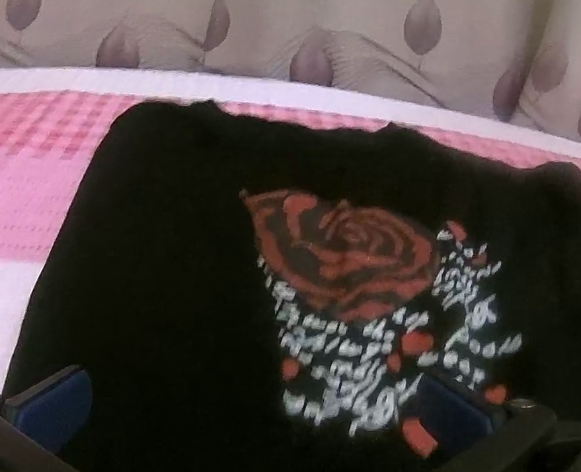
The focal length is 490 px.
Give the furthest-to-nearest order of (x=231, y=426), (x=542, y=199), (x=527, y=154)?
(x=527, y=154), (x=542, y=199), (x=231, y=426)

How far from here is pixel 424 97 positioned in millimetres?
643

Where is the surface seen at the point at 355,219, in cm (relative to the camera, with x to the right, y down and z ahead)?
(4.7, -1.2, 36.0)

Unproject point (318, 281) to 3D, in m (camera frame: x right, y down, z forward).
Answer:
(0.017, 0.027, 0.295)

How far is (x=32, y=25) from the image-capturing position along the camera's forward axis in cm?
52.3

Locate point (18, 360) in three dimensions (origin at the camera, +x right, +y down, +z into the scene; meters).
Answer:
(-0.129, 0.059, 0.204)

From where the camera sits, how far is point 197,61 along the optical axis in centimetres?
58.0

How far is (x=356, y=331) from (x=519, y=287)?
0.15 metres

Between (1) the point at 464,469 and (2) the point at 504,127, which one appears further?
(2) the point at 504,127

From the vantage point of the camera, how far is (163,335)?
235mm

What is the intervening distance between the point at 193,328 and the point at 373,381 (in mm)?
93

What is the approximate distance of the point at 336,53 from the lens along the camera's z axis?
60.1 cm

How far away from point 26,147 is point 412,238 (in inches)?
12.69

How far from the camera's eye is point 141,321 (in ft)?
0.79

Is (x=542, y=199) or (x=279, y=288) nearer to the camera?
(x=279, y=288)

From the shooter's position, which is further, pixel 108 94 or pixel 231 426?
pixel 108 94

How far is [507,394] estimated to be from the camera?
0.814 feet

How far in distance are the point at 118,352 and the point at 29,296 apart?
0.222 feet

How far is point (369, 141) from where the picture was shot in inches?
18.35

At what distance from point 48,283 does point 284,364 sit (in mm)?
135

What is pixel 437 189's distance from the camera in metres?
0.42

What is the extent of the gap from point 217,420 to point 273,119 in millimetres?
368

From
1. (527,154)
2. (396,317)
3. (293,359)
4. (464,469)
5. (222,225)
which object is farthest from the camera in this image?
(527,154)
